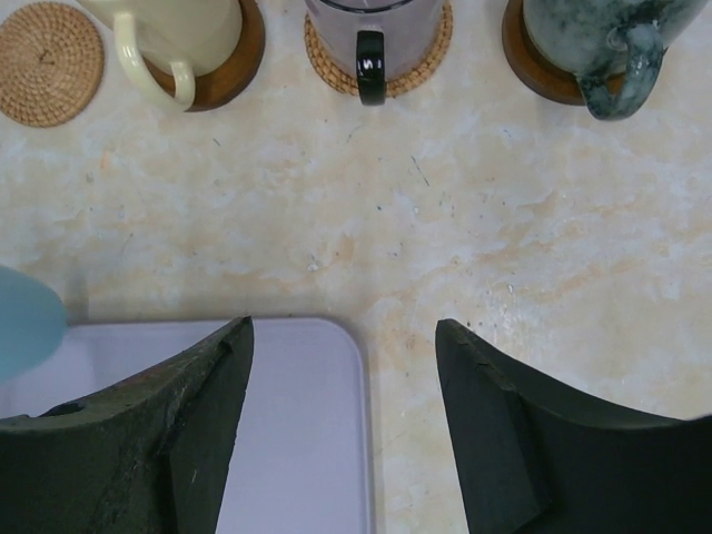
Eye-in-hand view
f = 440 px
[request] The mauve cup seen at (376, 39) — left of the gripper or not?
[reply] No.
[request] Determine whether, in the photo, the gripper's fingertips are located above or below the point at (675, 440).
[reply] Above.
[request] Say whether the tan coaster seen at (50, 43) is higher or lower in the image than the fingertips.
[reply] Higher.
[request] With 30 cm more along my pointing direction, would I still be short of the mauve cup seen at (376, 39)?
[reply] No.
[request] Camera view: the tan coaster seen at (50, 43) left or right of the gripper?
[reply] Left.
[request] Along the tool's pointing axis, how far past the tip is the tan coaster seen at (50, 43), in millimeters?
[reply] About 271 mm.
